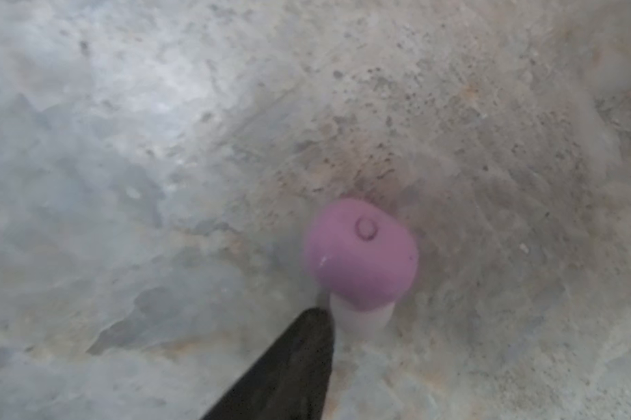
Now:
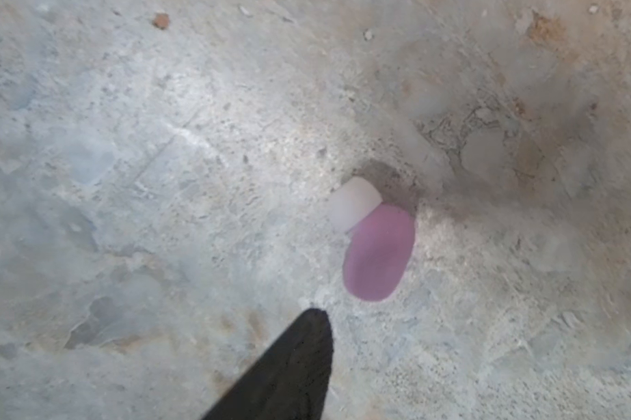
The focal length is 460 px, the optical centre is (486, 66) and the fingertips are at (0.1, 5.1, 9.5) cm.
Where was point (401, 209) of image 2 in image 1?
[556, 195]
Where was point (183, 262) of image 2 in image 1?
[279, 245]
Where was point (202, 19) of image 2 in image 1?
out of view
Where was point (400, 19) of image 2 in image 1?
out of view
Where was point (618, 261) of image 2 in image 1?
out of view
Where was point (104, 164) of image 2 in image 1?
[194, 111]
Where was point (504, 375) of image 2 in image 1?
[615, 376]
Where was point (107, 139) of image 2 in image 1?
[204, 77]
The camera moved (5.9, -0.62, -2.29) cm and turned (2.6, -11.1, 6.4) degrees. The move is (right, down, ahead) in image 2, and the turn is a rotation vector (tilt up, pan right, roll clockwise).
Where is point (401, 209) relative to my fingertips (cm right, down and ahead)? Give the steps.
Match in image 1: (556, 195)
Lens distortion: small
With the camera's turn undone = (556, 195) rotated by (-2.6, 11.1, -6.4) degrees = (669, 211)
Disparity in x = 669 - 401 = 268 px
Pixels from centre = 669 - 486 = 183 px
Depth = (focal length · move right - pixels from centre · move ahead) / disparity = (460 · 5.9 - 183 · (-2.29)) / 268 = (2714 - (-419.07)) / 268 = 3133.07 / 268 = 11.7 cm
Right of the camera ≈ -2.1 cm
Down from the camera ≈ 3.4 cm
Offset = (right, down, depth) - fingertips = (-2.1, 3.4, 11.7) - (0.1, 5.1, 9.5) = (-2.2, -1.7, 2.2) cm
Between the fingers? no
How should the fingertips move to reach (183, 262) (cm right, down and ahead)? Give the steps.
Match in image 1: (279, 245)
Lens distortion: small
With the camera's turn undone = (279, 245) rotated by (-2.6, 11.1, -6.4) degrees = (397, 274)
Disparity in x = 397 - 183 = 214 px
Pixels from centre = 397 - 486 = -89 px
Depth = (focal length · move right - pixels from centre · move ahead) / disparity = (460 · 5.9 - (-89) · (-2.29)) / 214 = (2714 - 203.81) / 214 = 2510.19 / 214 = 11.7 cm
Right of the camera ≈ -7.7 cm
Down from the camera ≈ 4.6 cm
Offset = (right, down, depth) - fingertips = (-7.7, 4.6, 11.7) - (0.1, 5.1, 9.5) = (-7.8, -0.5, 2.2) cm
Between the fingers? no
